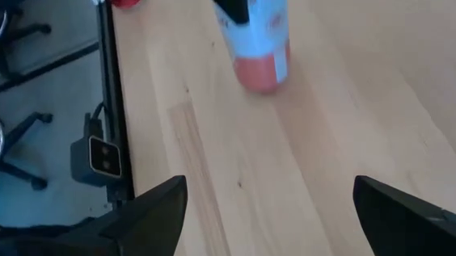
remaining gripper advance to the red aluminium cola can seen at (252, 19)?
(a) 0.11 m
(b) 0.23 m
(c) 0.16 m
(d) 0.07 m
c
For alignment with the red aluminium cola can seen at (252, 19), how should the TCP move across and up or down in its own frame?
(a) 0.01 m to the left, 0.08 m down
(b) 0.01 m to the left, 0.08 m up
b
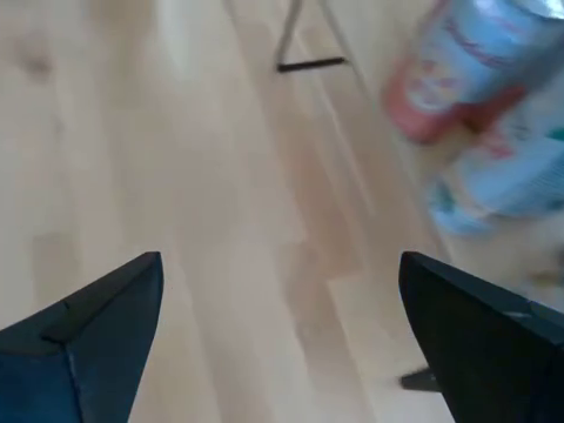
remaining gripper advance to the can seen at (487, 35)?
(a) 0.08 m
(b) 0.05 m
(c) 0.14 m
c
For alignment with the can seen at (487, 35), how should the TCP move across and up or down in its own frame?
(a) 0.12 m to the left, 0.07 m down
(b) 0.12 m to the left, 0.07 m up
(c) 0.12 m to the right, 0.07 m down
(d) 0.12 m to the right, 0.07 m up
d
